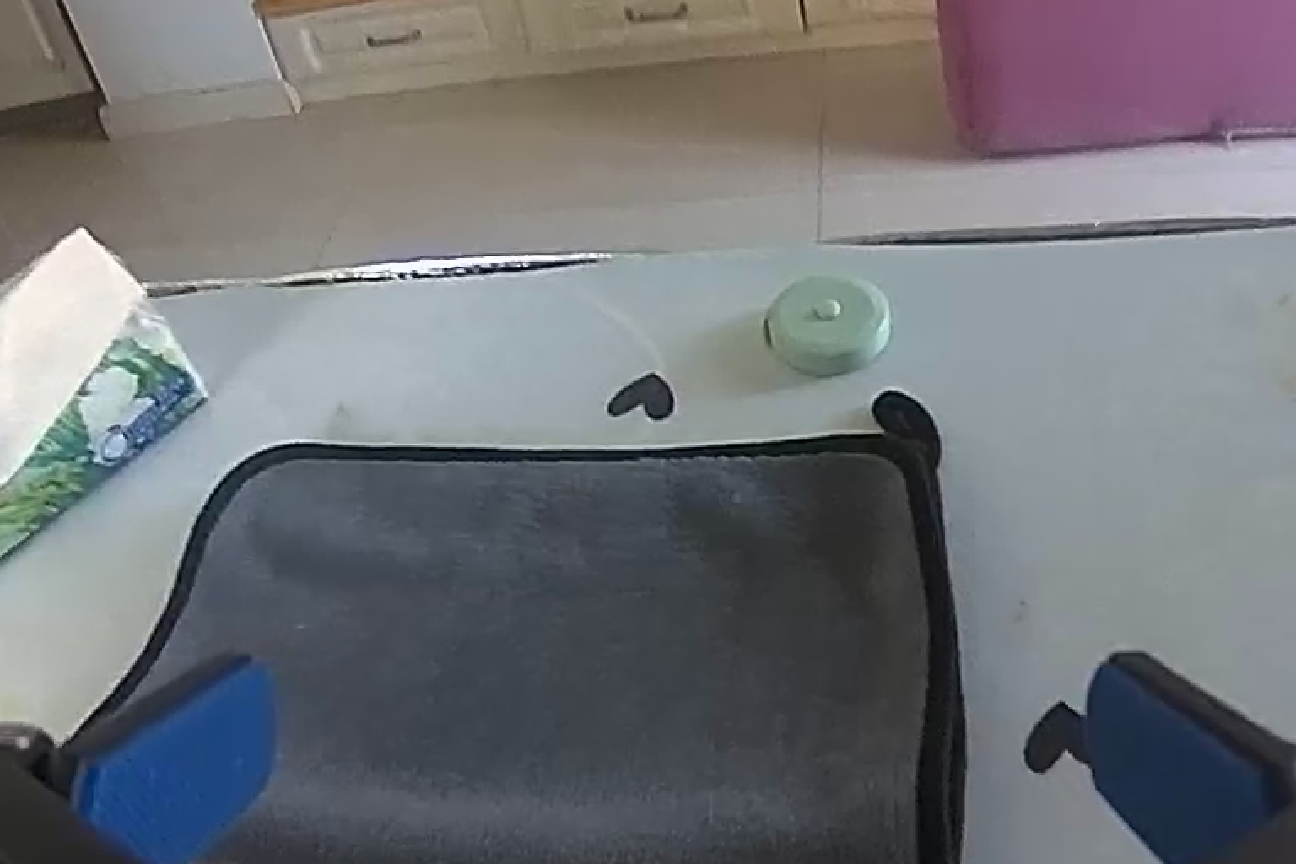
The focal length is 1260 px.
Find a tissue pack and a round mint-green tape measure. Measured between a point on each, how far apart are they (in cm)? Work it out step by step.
Tissue pack: at (58, 380), depth ~ 48.9 cm
Round mint-green tape measure: at (827, 328), depth ~ 51.2 cm
Offset across the image ~ 32.6 cm
Depth offset = 51.2 - 48.9 = 2.3 cm
Distance = sqrt(offset across the image**2 + depth offset**2) = sqrt(32.6**2 + 2.3**2) = 32.7 cm
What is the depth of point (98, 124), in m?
2.453
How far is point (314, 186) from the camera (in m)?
2.101
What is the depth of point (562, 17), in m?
2.102
